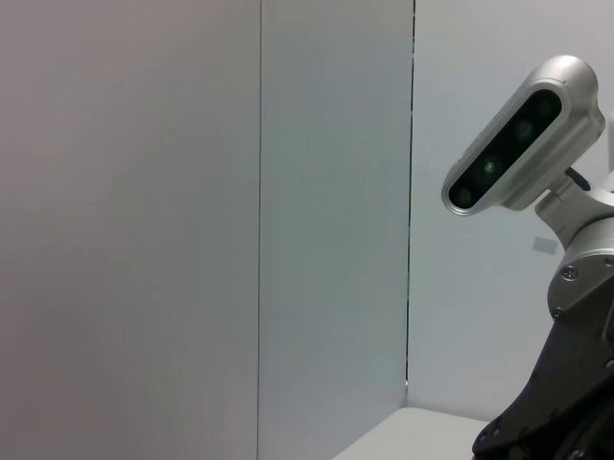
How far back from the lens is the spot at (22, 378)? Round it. The camera is 15 inches from the spot at (22, 378).
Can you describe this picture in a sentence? A silver camera-like device with a dark oval front is mounted on a dark and silver robot arm at the right, in front of plain pale grey panels.
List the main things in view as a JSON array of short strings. ["silver camera-like device", "robot arm", "pale grey wall panels", "white surface"]
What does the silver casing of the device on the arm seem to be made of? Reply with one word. Metal
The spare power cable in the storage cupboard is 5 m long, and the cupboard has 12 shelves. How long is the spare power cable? 5 m
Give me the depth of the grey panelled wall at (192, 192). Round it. 20 inches from the camera.
